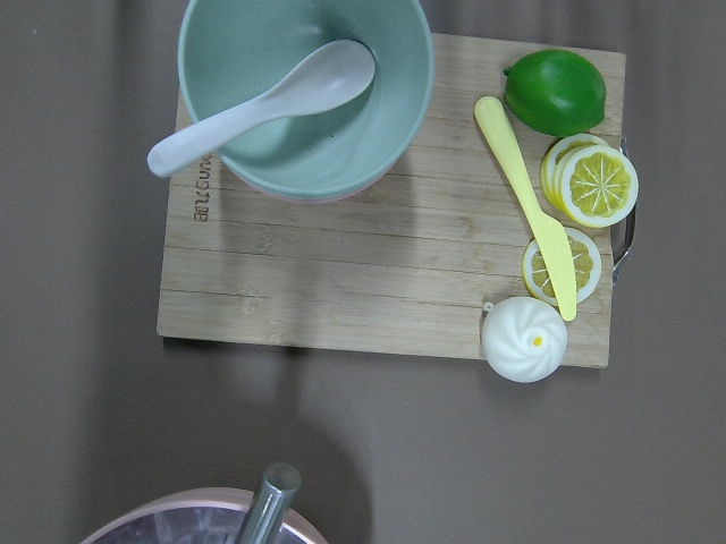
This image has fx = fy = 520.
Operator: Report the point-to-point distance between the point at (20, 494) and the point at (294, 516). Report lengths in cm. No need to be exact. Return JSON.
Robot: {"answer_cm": 21}
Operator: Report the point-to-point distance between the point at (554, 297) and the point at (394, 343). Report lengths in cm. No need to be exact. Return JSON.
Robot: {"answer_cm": 12}
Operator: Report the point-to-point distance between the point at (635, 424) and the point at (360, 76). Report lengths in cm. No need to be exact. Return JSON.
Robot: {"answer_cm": 32}
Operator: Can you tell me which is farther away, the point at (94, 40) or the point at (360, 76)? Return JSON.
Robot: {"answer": "point at (94, 40)"}
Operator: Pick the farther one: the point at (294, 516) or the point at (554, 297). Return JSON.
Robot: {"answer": "point at (554, 297)"}
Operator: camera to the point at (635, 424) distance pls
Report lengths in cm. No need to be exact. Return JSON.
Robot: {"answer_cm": 40}
